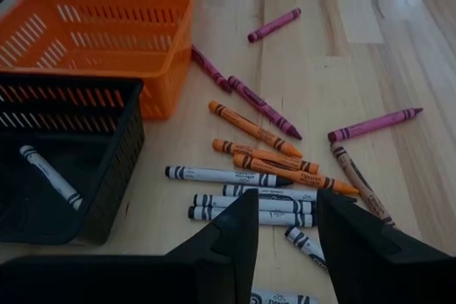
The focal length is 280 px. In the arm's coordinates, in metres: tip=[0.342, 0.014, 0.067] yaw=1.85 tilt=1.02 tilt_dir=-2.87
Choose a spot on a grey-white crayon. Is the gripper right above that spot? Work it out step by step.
Grey-white crayon: at (203, 199)
Where the gripper would land: (277, 258)
Error right in the image ~ -0.049 m
Error up in the image ~ 0.036 m
Image right, in the arm's axes = (cos(yaw), sin(yaw)) = (cos(1.85), sin(1.85)) = (-0.276, 0.961)
Image up, in the arm's axes = (-sin(yaw), cos(yaw)) = (-0.961, -0.276)
Move = error right * image right + error up * image up = -0.049 * (-0.276, 0.961) + 0.036 * (-0.961, -0.276) = (-0.021, -0.057) m
New position = tip + move = (0.342, 0.014) + (-0.021, -0.057) = (0.321, -0.043) m
Distance to move = sqrt((-0.021)**2 + (-0.057)**2) = 0.061 m
Lined up (within 0.02 m)? 0.061 >= 0.02, so no
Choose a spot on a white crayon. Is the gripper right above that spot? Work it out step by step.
White crayon: at (277, 219)
Where the gripper would land: (277, 258)
Error right in the image ~ 0.000 m
Error up in the image ~ 0.023 m
Image right, in the arm's axes = (cos(yaw), sin(yaw)) = (cos(1.85), sin(1.85)) = (-0.276, 0.961)
Image up, in the arm's axes = (-sin(yaw), cos(yaw)) = (-0.961, -0.276)
Move = error right * image right + error up * image up = 0.000 * (-0.276, 0.961) + 0.023 * (-0.961, -0.276) = (-0.022, -0.006) m
New position = tip + move = (0.342, 0.014) + (-0.022, -0.006) = (0.320, 0.008) m
Distance to move = sqrt((-0.022)**2 + (-0.006)**2) = 0.023 m
Lined up (within 0.02 m)? 0.023 >= 0.02, so no
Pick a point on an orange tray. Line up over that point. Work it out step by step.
Orange tray: at (110, 38)
Where the gripper would land: (277, 258)
Error right in the image ~ -0.164 m
Error up in the image ~ 0.206 m
Image right, in the arm's axes = (cos(yaw), sin(yaw)) = (cos(1.85), sin(1.85)) = (-0.276, 0.961)
Image up, in the arm's axes = (-sin(yaw), cos(yaw)) = (-0.961, -0.276)
Move = error right * image right + error up * image up = -0.164 * (-0.276, 0.961) + 0.206 * (-0.961, -0.276) = (-0.153, -0.214) m
New position = tip + move = (0.342, 0.014) + (-0.153, -0.214) = (0.189, -0.200) m
Distance to move = sqrt((-0.153)**2 + (-0.214)**2) = 0.263 m
Lined up before moving (within 0.02 m)? 0.263 >= 0.02, so no
